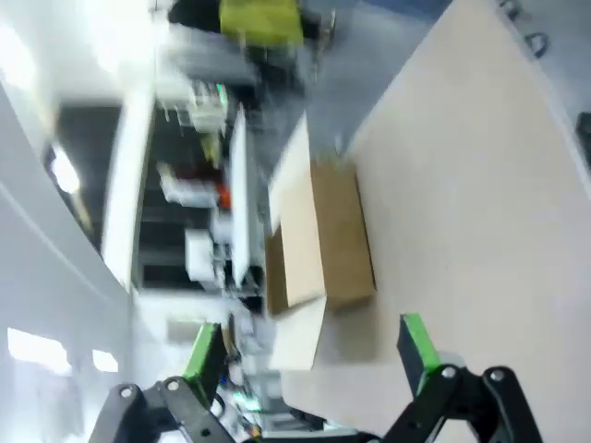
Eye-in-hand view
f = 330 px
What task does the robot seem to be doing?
Handling a cardboard box, perhaps closing its flaps

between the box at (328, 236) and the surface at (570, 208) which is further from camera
box at (328, 236)

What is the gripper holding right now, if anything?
Nothing

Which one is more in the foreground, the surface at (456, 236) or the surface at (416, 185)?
surface at (456, 236)

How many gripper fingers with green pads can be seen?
Two

